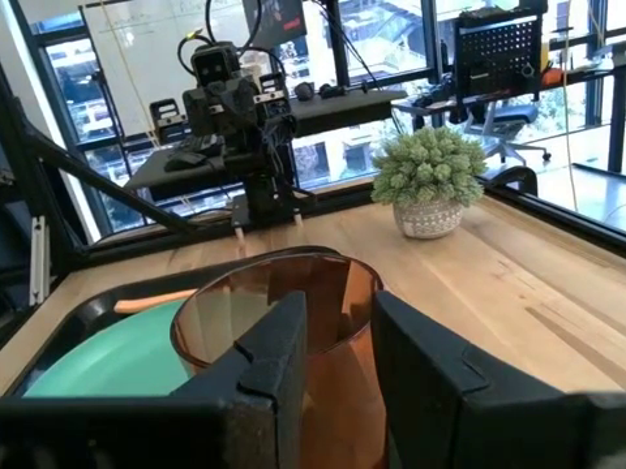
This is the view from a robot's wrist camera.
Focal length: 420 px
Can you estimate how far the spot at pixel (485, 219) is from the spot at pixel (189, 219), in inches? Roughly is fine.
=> Roughly 22 inches.
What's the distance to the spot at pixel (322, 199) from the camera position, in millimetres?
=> Roughly 809 millimetres.
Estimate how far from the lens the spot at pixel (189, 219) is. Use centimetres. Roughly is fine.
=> Roughly 86 centimetres.
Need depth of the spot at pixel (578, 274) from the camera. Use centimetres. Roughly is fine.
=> Roughly 45 centimetres.
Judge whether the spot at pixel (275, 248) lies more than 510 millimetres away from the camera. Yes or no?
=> Yes.
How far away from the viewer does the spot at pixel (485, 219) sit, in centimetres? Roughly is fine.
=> Roughly 62 centimetres.
